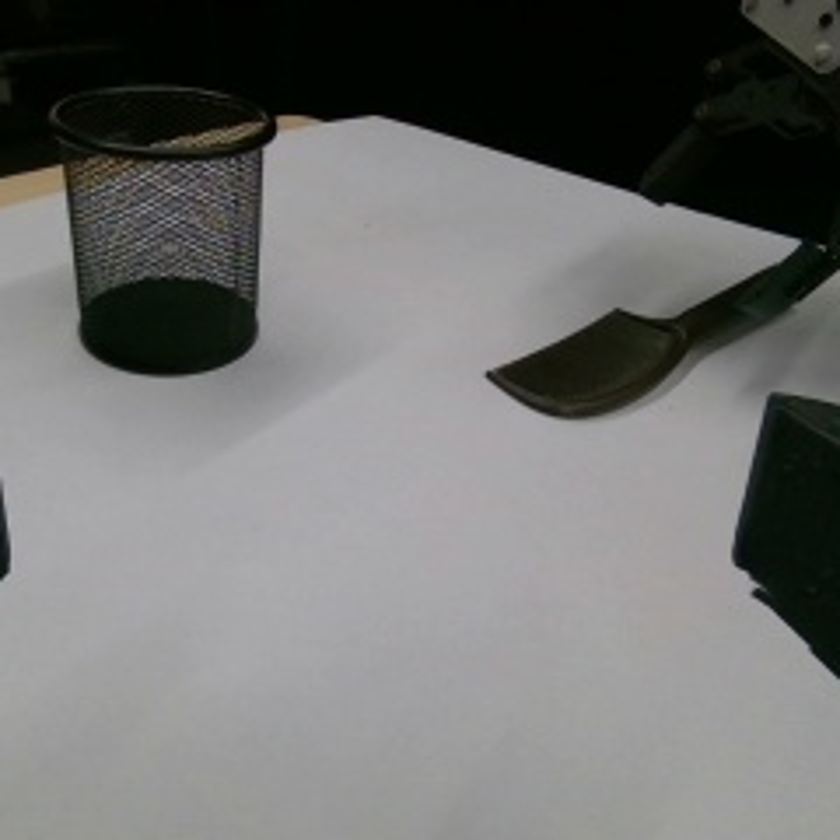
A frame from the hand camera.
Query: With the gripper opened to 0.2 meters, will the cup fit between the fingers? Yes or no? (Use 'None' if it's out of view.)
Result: Yes.
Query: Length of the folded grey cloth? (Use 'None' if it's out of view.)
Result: None
